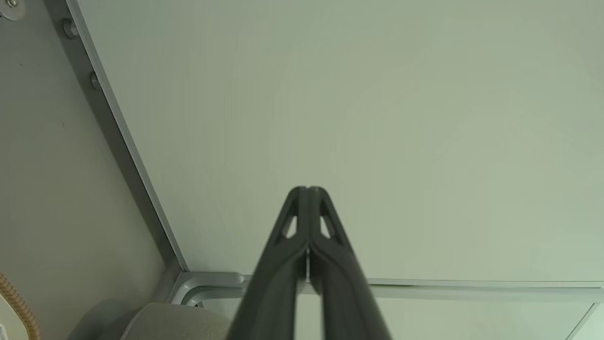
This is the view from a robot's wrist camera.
How much farther into the scene does point (200, 287) lie than point (1, 173)? Use a full sentence.
The additional distance from the camera to point (200, 287), beyond point (1, 173), is 0.459 m.
How much distance lies between point (50, 300) and point (6, 73), point to point? Use a full sentence.
Point (6, 73) lies at a distance from point (50, 300) of about 0.398 m.
how far point (180, 26) from point (116, 78)
Use a full sentence.
Taking depth into account, point (180, 26) and point (116, 78) are 0.176 m apart.
What's the range from the camera to point (50, 300)? Use a full sentence.
From where the picture was taken, point (50, 300) is about 0.559 m away.
distance from camera to point (6, 73)? Use a full sentence.
The estimated depth of point (6, 73) from the camera is 0.493 m.
What's the distance to point (61, 41) from the camera position? Use a full sentence.
Point (61, 41) has a depth from the camera of 0.601 m.
How far into the scene is point (180, 26), counting from the camera? Use a full sentence.
The camera's distance to point (180, 26) comes out to 0.545 m.
how far away is point (116, 78) from the camera in this shot
Use a full sentence.
In camera coordinates, point (116, 78) has a depth of 0.609 m.
